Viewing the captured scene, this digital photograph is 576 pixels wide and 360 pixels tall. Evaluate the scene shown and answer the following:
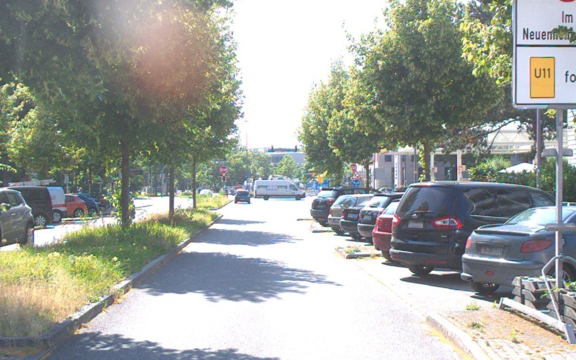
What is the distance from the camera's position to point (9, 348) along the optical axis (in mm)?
6997

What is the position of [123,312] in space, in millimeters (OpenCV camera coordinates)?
(-1969, 1504, 9192)

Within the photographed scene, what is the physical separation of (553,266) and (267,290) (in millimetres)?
4098

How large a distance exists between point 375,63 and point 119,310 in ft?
38.3

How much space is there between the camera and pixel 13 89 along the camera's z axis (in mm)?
9083

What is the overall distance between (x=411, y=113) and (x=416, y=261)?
18.2 feet

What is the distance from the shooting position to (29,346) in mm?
6920

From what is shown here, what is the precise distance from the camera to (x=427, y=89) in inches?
751

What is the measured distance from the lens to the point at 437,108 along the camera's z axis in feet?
64.5

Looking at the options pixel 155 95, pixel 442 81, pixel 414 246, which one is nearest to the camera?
pixel 414 246

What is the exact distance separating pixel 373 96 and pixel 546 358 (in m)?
13.9

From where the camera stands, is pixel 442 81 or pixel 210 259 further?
pixel 442 81

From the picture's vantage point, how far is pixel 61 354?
22.4 ft

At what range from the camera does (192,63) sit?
734 inches

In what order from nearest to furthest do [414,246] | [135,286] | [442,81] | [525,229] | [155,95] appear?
[525,229]
[135,286]
[414,246]
[155,95]
[442,81]

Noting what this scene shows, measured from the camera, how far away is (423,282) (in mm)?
12579

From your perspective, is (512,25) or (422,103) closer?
(512,25)

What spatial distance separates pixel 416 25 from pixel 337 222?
32.3ft

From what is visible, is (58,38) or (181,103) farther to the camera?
(181,103)

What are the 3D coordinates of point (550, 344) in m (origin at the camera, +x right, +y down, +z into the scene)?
(2.50, 1.50, 7.29)

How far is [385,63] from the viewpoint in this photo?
19.2 metres

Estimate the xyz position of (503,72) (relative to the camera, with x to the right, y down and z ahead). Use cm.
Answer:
(253, -121, 906)

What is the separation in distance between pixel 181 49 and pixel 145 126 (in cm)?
202
